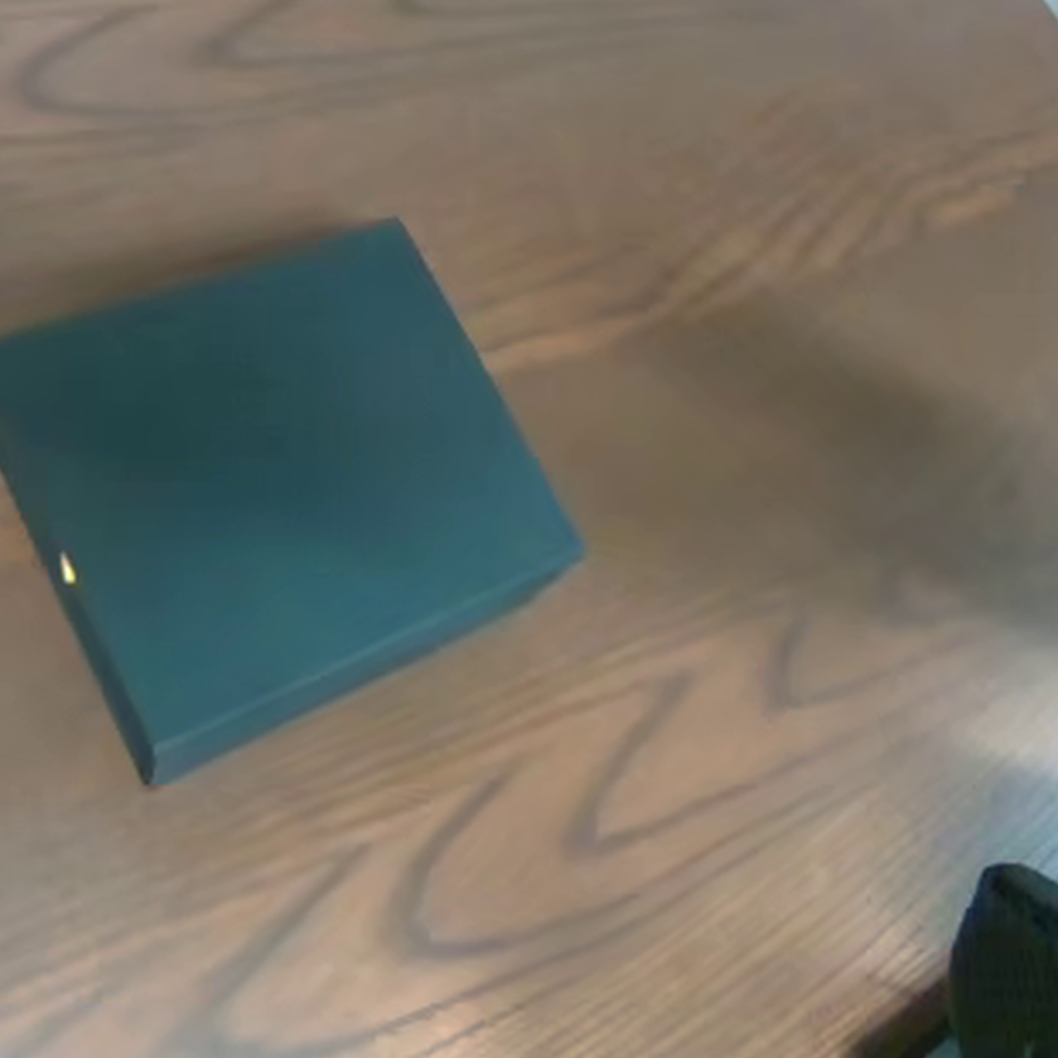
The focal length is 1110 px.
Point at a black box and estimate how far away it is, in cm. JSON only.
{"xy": [288, 510], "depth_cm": 45.1}
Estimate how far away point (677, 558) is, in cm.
59.5
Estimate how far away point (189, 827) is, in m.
0.474
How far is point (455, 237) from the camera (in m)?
0.629
